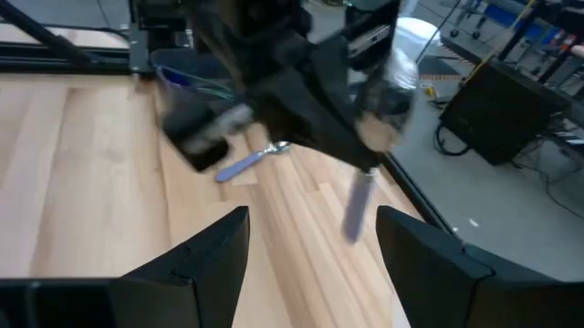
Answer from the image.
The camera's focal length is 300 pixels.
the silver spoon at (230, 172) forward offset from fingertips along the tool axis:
34 cm
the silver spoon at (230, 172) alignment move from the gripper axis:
Left 11 cm, then down 12 cm
